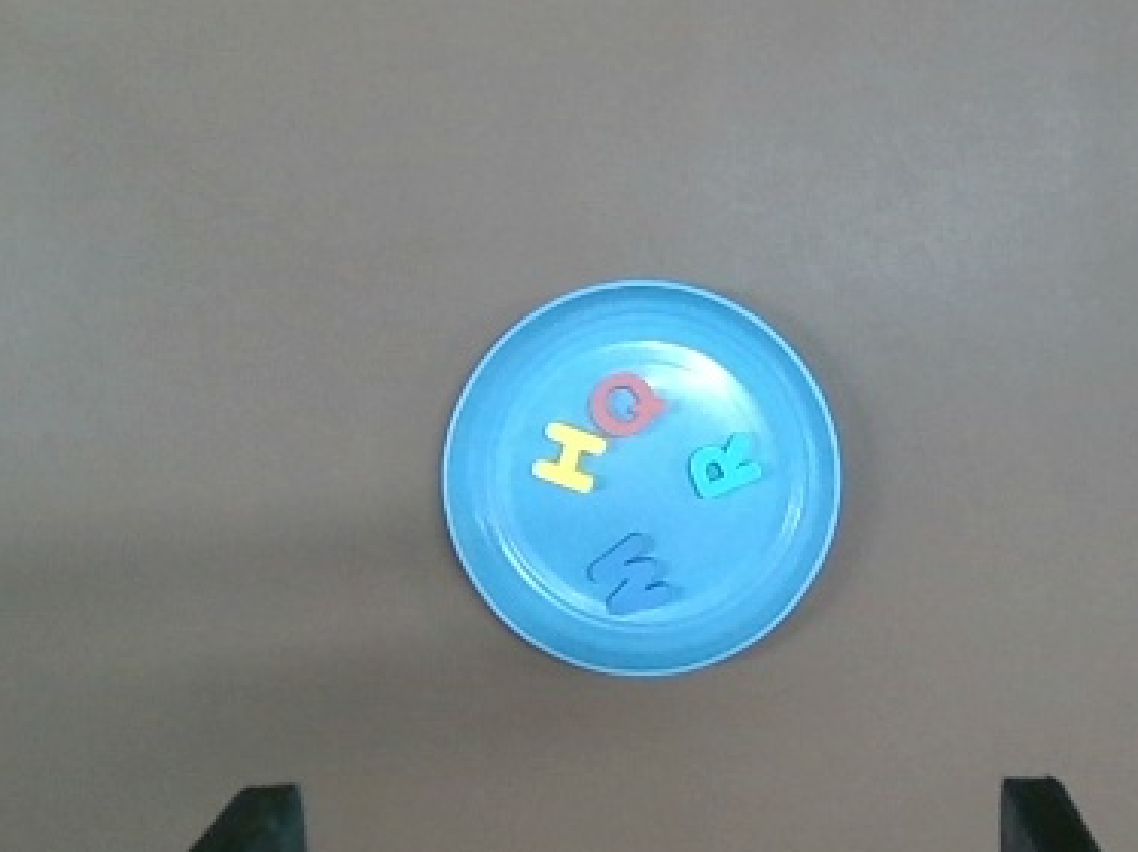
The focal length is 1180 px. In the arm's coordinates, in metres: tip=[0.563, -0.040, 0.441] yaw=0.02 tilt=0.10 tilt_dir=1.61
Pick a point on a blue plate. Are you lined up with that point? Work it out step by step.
Blue plate: pixel (643, 467)
Where the gripper would land: (708, 473)
Error right in the picture ≈ -0.033 m
Error up in the picture ≈ 0.004 m
Picture right, in the arm's axes = (cos(yaw), sin(yaw)) = (cos(0.02), sin(0.02)) = (1.000, 0.020)
Picture up, in the arm's axes = (-sin(yaw), cos(yaw)) = (-0.020, 1.000)
Move = error right * picture right + error up * picture up = -0.033 * (1.000, 0.020) + 0.004 * (-0.020, 1.000) = (-0.033, 0.003) m
New position = tip + move = (0.563, -0.040) + (-0.033, 0.003) = (0.530, -0.037) m
Length of the move = sqrt((-0.033)^2 + 0.003^2) = 0.033 m
Lined up (within 0.02 m)? 0.033 >= 0.02, so no
